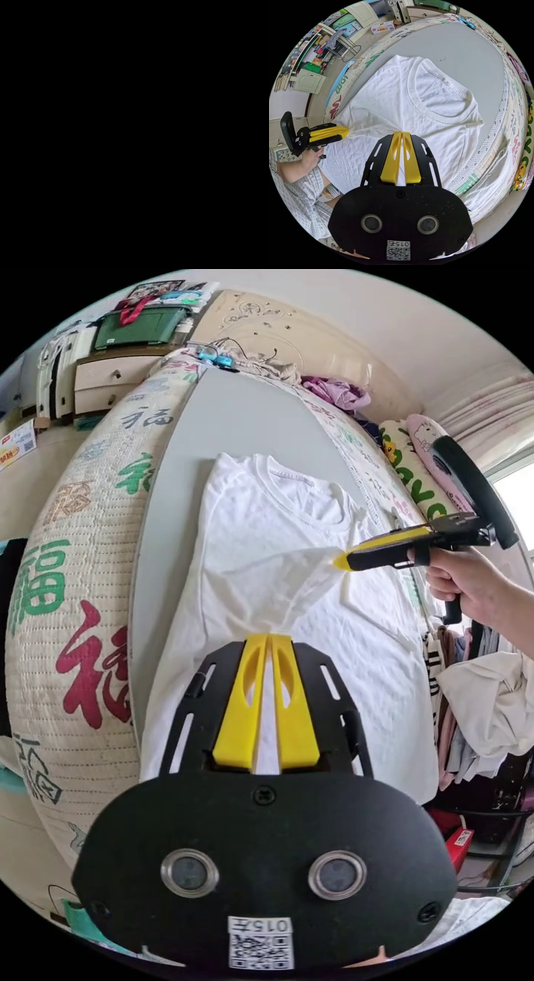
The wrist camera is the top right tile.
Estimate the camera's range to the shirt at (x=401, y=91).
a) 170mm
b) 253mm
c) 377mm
a) 170mm

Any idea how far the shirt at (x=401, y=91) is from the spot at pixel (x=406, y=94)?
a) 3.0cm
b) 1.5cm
b) 1.5cm

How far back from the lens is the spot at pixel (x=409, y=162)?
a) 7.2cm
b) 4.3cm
a) 7.2cm

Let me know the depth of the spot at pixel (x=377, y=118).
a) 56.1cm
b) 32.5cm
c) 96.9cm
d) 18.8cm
d) 18.8cm

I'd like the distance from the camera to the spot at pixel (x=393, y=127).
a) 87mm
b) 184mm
b) 184mm

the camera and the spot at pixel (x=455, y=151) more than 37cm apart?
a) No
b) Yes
a) No

